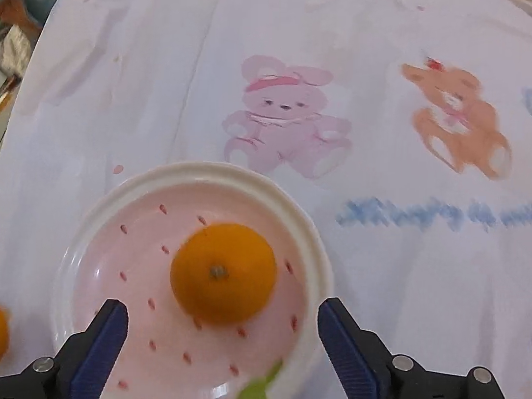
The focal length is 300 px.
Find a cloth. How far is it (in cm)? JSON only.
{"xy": [465, 197], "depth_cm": 17.0}
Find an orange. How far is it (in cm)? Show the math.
Location: (222, 275)
Edge pixels: (170, 274), (276, 274)
Size in the image = 276 - 170 = 106 px
Actual size ≈ 6.1 cm
Depth = focal length × actual size / size in the image = 300 × 6.1 / 106 = 17.3 cm
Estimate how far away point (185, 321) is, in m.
0.202
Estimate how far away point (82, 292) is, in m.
0.215
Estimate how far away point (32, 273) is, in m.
0.233
